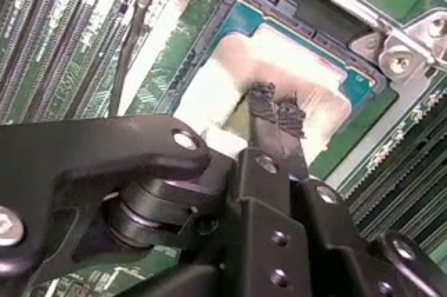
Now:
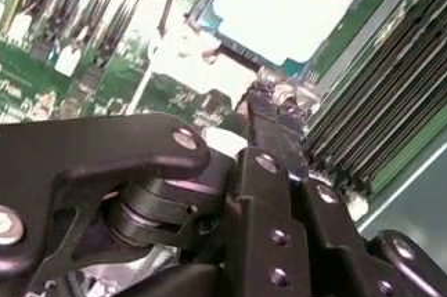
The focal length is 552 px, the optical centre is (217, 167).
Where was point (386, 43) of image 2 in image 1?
[382, 166]
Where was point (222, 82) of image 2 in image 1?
hidden
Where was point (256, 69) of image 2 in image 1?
hidden
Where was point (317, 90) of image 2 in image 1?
hidden
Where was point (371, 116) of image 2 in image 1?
hidden
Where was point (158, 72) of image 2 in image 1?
hidden
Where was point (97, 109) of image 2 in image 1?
hidden
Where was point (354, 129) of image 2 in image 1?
hidden
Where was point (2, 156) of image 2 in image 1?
on the gripper
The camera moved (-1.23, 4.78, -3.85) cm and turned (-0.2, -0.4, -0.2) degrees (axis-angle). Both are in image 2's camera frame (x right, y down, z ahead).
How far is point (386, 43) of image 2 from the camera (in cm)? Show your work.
Match in image 1: (382, 166)
Lens distortion: small
With the camera's turn undone = (382, 166) rotated by (0.2, 0.4, 0.2) degrees = (386, 165)
Disparity in y = 165 − 43 = 122 px
Pixels from centre = 165 − 167 = -2 px
Depth = (focal length × move down − pixels from centre × move ahead) / disparity = (552 × 4.78 − (-2) × (-3.85)) / 122 = (2638.56 − 7.7) / 122 = 2630.86 / 122 = 21.6 cm
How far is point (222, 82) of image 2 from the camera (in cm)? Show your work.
Match in image 1: hidden, so can't triangulate
Estimated depth ≈ 21.6 cm
